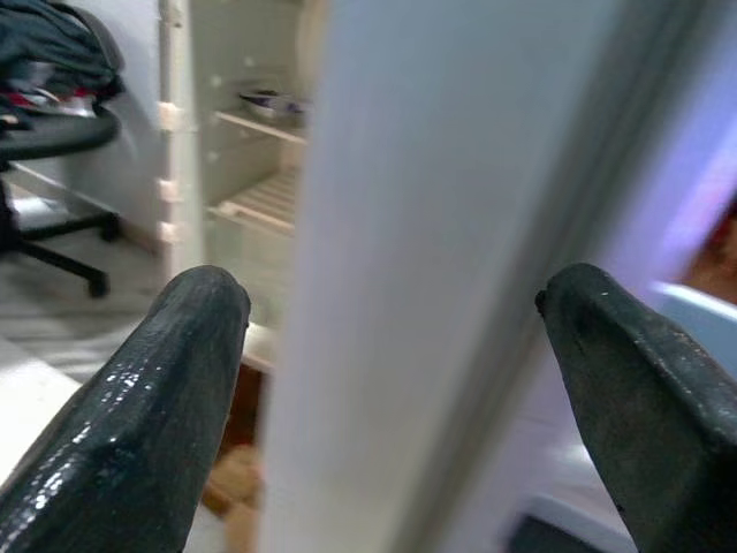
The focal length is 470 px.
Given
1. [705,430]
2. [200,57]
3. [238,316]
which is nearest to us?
[705,430]

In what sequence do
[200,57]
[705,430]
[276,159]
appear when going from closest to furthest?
[705,430] → [200,57] → [276,159]

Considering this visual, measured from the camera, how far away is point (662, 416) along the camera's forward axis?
6.4cm

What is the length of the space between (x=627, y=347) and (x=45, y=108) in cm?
133.1

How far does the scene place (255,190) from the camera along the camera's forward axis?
92.5 centimetres

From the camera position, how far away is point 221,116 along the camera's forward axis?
819mm

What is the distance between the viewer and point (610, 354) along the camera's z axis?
0.075m

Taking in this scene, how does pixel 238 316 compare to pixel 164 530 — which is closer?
pixel 164 530

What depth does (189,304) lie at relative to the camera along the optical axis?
3.08 inches

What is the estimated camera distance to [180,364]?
0.065 meters

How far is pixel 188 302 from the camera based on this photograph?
0.079 m

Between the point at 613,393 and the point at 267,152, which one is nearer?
the point at 613,393

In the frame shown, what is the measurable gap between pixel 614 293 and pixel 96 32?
1.426 m

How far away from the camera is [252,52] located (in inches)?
32.99

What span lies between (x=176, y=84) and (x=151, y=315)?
75.2cm

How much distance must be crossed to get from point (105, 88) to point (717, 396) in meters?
1.376

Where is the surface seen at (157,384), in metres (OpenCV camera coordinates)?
(-0.028, 0.015, 0.061)

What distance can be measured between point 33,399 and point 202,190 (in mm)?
565

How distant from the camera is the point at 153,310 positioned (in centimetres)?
8.5

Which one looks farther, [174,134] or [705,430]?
[174,134]

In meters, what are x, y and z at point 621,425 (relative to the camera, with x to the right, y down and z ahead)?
(0.041, 0.025, 0.076)

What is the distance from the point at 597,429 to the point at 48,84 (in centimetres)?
134.4

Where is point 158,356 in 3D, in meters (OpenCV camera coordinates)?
(-0.030, 0.012, 0.066)
